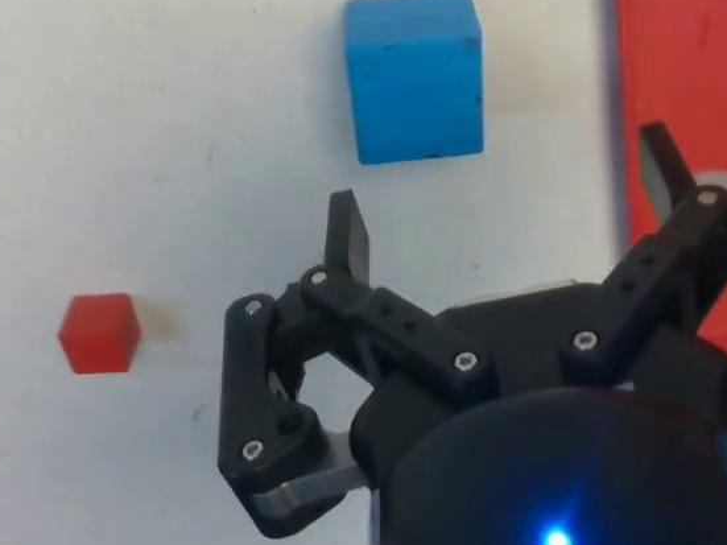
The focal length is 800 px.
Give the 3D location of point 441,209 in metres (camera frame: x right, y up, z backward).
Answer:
(0.038, 0.031, -0.391)

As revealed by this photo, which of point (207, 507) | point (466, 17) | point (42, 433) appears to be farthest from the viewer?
point (207, 507)

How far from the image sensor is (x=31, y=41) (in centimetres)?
33.9

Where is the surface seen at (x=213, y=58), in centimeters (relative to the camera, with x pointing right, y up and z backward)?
(-6.4, 9.1, -34.4)

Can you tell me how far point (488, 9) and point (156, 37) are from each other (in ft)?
0.45

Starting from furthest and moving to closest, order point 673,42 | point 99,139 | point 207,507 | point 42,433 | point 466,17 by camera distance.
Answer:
point 207,507, point 42,433, point 99,139, point 673,42, point 466,17

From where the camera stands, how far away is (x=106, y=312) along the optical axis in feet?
1.35

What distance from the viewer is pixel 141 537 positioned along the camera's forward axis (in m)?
0.55

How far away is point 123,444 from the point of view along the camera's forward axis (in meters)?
0.49

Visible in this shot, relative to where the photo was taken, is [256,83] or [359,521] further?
[359,521]

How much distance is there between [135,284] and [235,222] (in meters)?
0.07

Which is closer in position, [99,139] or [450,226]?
[99,139]

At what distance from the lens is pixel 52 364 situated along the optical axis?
453mm

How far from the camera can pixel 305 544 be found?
56.0 cm

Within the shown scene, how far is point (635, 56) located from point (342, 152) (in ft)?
0.44

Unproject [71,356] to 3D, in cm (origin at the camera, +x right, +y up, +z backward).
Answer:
(-14.6, -4.2, -40.8)

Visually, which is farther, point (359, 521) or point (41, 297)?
point (359, 521)

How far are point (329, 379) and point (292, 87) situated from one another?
18.0 cm

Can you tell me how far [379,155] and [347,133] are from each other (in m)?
0.05

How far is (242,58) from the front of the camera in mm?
344

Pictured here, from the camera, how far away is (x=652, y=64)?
343 mm

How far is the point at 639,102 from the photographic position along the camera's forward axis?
35.4 centimetres

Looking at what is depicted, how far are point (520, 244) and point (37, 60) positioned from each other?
0.777 ft
